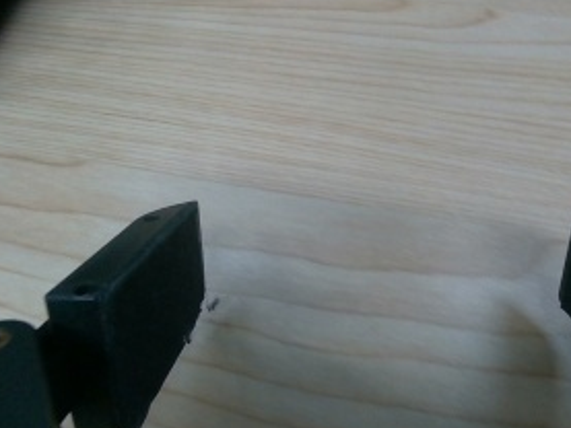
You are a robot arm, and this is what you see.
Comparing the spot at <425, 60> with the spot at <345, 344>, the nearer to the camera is the spot at <345, 344>.
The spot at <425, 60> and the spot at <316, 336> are 103 mm apart.
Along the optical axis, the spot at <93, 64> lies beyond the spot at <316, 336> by 56 mm.
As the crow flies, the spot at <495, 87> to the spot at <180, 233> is 116 mm.
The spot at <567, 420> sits 91 mm from the camera.
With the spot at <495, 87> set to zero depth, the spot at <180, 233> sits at -58 mm.
